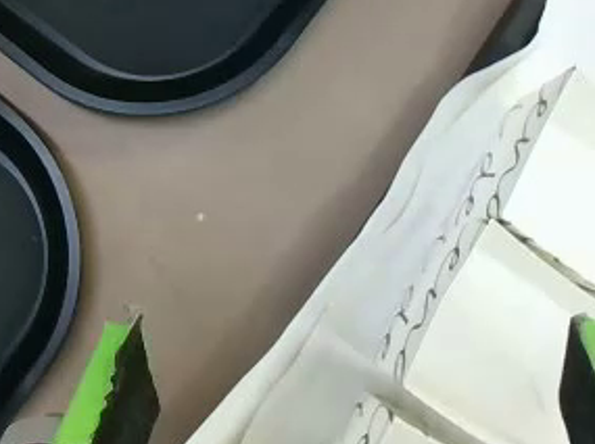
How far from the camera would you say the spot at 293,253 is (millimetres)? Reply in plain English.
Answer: The picture puts the spot at 293,253 at a depth of 252 mm.
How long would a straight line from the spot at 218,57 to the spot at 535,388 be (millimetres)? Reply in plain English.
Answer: Taking depth into account, the spot at 218,57 and the spot at 535,388 are 148 mm apart.
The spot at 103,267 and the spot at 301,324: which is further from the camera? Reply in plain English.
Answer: Measured from the camera, the farther of the spot at 103,267 and the spot at 301,324 is the spot at 103,267.
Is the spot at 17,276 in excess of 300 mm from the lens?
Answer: nope
